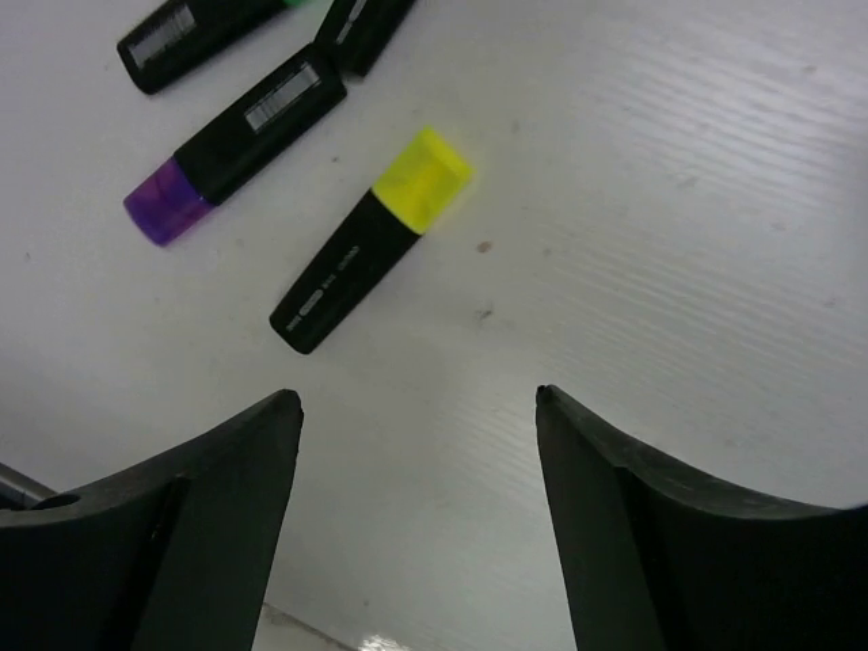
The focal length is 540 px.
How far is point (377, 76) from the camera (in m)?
0.207
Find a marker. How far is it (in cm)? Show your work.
Position in the image: (399, 209)
Endpoints: (284, 339), (451, 149)
Size in pixels = sqrt((451 - 284)^2 + (339 - 149)^2) = 253 px
Actual size ≈ 10.2 cm
Depth = focal length * actual size / size in pixels = 540 * 10.2 / 253 = 21.8 cm
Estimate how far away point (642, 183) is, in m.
0.197
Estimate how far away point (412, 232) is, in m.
0.204
